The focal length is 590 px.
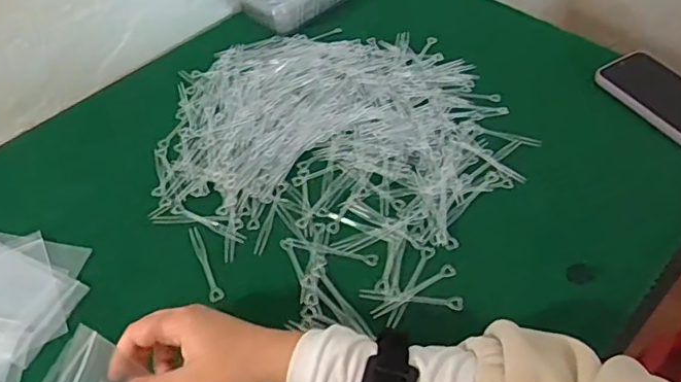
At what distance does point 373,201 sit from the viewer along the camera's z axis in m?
0.576

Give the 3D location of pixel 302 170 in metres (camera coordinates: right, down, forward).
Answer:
(-0.039, -0.021, 0.609)

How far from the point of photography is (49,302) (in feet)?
1.728

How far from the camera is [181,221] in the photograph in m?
0.577

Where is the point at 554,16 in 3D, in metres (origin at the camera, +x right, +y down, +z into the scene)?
(0.607, -0.492, 1.656)

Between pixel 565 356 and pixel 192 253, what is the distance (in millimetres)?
332

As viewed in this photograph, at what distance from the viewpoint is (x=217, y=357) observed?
0.411m

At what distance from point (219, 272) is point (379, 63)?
1.046 ft

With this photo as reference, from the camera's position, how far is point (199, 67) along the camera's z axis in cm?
72.2

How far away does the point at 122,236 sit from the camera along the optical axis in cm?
57.1

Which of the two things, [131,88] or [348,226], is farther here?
[131,88]

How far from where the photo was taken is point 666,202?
0.548m

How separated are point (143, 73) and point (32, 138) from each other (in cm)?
14.7

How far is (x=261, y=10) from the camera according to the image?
2.376 ft

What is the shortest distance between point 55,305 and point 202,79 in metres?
0.307

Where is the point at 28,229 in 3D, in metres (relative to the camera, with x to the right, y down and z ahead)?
(-0.302, 0.037, 0.581)

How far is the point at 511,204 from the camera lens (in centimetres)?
57.1

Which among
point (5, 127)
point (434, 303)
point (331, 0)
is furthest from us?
point (331, 0)

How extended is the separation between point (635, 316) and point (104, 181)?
51.8 centimetres

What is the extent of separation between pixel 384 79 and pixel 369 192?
16.1cm

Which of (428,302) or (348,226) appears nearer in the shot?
(428,302)

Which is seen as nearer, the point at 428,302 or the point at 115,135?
the point at 428,302

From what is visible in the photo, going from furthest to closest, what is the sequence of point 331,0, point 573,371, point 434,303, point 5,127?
point 331,0, point 5,127, point 434,303, point 573,371
